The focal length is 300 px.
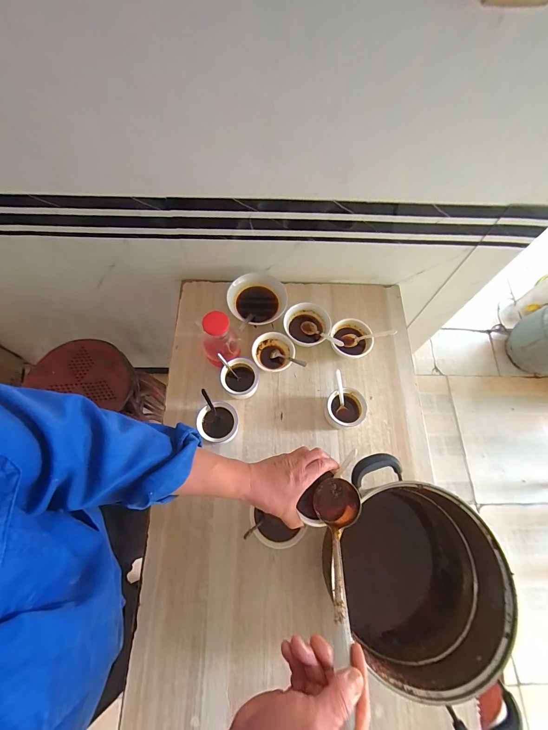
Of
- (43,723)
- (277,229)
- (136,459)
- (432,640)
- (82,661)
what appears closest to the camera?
(43,723)

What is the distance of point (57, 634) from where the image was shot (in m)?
0.256

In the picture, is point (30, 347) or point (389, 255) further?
point (30, 347)

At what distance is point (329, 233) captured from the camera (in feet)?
2.180

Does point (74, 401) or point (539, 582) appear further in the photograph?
point (539, 582)

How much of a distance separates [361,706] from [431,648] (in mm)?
303

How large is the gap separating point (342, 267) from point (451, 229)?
0.787 ft

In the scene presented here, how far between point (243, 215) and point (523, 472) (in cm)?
161.4

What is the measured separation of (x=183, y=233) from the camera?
0.682m

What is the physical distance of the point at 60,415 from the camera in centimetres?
31.1

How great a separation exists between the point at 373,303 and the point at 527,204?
362mm

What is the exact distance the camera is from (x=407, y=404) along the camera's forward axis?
71.2cm

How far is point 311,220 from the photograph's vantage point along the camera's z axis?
2.084ft

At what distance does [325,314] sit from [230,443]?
0.380m

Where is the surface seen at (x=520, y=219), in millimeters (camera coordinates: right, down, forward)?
(505, -298, 624)

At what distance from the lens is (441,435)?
143.4 centimetres

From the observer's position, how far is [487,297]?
1.664m

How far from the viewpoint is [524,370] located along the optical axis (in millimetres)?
1542

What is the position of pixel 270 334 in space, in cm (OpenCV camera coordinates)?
(-0.9, -7.2, 72.2)

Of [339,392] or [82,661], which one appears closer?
[82,661]

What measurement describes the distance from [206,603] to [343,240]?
0.781 meters

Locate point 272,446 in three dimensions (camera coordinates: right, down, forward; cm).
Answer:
(-0.4, 18.1, 67.1)

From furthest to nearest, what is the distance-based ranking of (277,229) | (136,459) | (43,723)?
(277,229) → (136,459) → (43,723)
